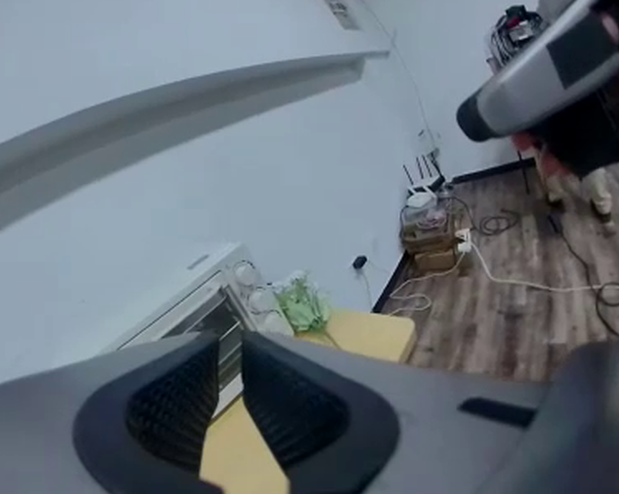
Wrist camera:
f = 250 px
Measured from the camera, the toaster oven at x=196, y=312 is 0.37 metres away.
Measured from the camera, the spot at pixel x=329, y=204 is 1.36 metres away.
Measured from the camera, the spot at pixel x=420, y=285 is 1.69 metres away.
